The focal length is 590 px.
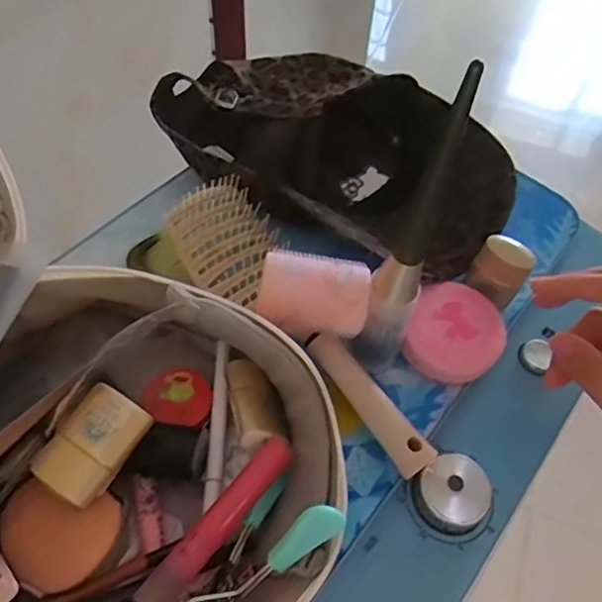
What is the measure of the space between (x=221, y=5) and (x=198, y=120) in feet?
4.62

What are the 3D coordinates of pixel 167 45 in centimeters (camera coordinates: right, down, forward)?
(-14.9, -28.6, 65.4)

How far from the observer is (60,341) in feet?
1.25

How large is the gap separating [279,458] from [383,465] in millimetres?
86

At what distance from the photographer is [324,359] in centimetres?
37.3

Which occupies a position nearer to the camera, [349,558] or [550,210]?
[349,558]

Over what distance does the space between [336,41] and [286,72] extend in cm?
129.2

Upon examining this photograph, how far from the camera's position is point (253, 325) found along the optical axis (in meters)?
0.32

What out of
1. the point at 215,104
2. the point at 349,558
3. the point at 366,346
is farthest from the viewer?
the point at 215,104

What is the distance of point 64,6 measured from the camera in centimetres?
50.2

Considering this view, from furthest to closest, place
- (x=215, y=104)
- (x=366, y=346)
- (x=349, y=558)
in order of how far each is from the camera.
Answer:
1. (x=215, y=104)
2. (x=366, y=346)
3. (x=349, y=558)

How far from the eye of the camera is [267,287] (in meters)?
0.34

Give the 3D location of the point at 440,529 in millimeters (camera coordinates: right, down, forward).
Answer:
(85, 139, 357)

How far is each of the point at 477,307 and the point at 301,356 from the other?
0.526 ft

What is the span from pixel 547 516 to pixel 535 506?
3.4 cm

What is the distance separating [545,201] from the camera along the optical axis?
0.50 metres

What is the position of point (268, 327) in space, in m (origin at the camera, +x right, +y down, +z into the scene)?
(-0.018, 0.014, 0.320)

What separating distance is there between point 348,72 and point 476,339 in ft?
0.84

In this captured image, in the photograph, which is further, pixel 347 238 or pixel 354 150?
pixel 354 150

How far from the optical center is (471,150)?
0.45 meters

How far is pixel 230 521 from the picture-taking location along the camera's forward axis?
0.29m

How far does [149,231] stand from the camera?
0.45 meters

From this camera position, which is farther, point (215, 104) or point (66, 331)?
point (215, 104)
